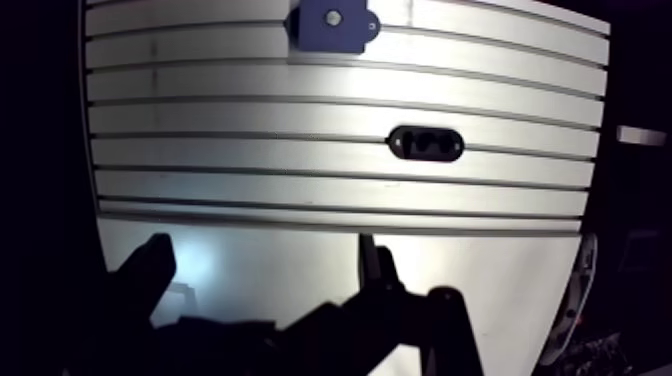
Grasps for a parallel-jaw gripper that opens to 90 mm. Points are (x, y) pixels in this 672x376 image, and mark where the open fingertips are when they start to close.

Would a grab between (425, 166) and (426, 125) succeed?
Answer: Yes

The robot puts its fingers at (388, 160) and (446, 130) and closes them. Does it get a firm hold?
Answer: No

